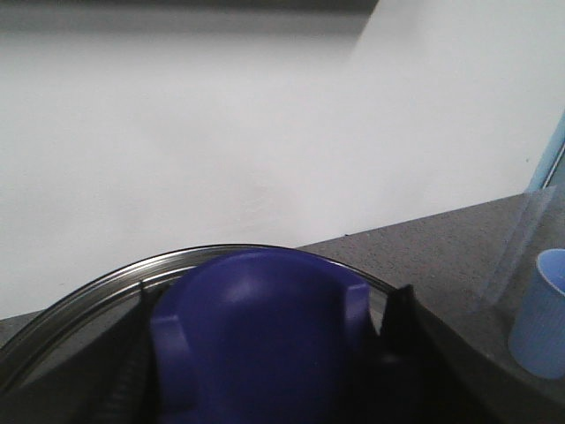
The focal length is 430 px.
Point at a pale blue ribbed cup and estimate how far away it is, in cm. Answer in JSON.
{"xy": [536, 340], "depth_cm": 40.0}
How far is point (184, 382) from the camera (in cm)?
9.0
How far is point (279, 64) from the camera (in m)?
0.392
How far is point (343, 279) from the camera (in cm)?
11.3
